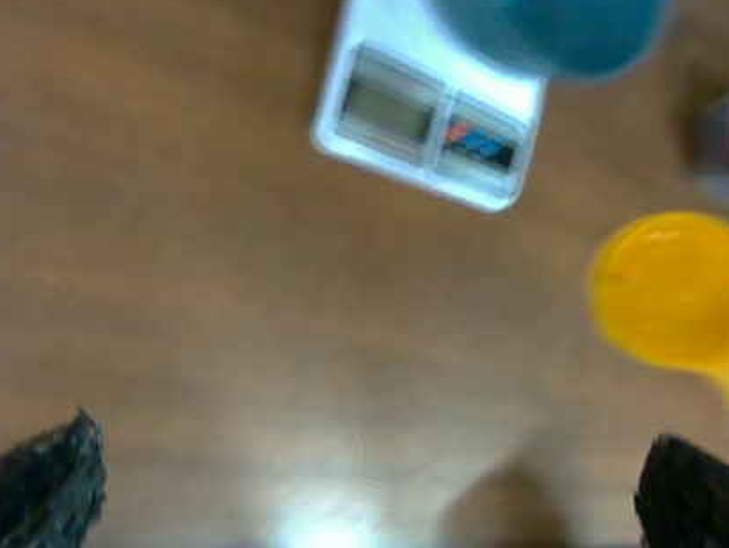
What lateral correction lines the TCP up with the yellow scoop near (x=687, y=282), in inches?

Just about 5.0 in to the right.

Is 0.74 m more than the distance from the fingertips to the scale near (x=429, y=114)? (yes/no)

yes

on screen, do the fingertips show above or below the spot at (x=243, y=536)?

In the photo, the fingertips are above the spot at (x=243, y=536).

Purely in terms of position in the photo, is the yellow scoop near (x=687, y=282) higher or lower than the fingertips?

In the photo, the yellow scoop near (x=687, y=282) appears higher than the fingertips.

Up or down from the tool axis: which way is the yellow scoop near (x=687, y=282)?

Shift down.

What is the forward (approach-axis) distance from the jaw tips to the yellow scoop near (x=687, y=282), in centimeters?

It's 13.9 cm.

